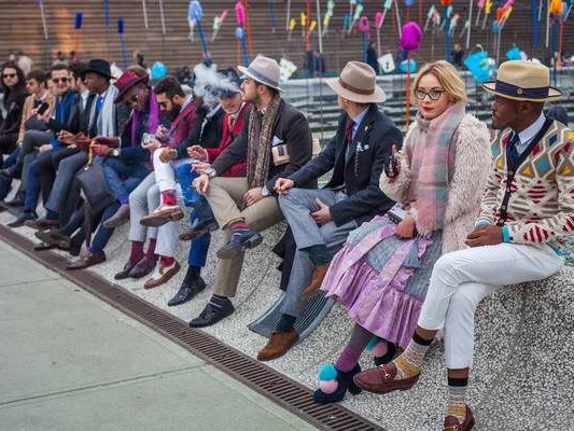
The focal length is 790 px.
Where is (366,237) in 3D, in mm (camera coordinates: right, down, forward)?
(357, 99, 3555)

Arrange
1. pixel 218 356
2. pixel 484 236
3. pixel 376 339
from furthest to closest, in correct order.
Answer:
pixel 218 356, pixel 376 339, pixel 484 236

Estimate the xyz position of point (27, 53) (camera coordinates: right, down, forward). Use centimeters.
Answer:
(-978, -611, 2978)

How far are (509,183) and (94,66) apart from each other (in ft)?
15.0

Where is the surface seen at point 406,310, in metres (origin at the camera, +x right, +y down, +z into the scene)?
(0.50, 0.40, 3.35)

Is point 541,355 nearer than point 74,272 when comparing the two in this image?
Yes

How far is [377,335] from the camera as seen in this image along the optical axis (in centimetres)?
337

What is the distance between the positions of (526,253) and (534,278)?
123 millimetres

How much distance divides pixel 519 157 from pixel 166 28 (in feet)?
100

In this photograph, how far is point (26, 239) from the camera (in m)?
7.51

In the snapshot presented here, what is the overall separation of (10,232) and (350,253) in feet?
17.4

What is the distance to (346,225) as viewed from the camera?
13.4 ft

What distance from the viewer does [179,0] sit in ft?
107

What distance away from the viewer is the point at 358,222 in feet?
13.3

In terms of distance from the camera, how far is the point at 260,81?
4764 mm

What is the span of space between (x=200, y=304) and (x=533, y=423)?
105 inches

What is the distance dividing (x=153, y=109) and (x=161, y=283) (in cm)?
142

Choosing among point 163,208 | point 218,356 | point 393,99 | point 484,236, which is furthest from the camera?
point 393,99

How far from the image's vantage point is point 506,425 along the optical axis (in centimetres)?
300

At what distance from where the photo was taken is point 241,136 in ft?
16.7

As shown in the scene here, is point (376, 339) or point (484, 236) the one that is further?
point (376, 339)

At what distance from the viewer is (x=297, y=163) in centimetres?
470

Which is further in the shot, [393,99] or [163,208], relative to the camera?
[393,99]
